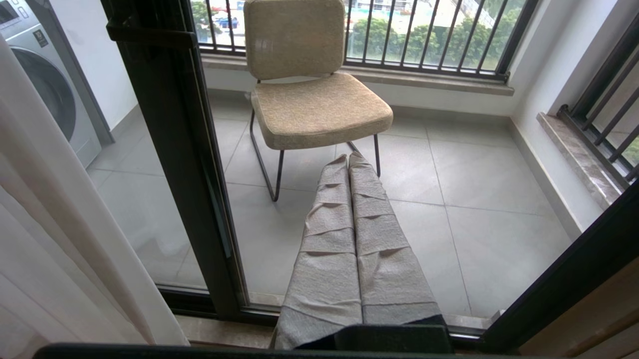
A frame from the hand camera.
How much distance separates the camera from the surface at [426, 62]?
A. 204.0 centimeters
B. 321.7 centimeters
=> A. 204.0 centimeters
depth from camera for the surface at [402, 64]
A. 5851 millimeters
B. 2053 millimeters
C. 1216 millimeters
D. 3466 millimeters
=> B. 2053 millimeters
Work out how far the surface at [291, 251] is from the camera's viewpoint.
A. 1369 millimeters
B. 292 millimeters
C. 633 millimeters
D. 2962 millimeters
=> A. 1369 millimeters
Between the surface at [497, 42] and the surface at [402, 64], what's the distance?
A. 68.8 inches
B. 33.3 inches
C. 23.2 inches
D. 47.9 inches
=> C. 23.2 inches
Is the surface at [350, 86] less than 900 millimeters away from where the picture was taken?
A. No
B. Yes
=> A. No
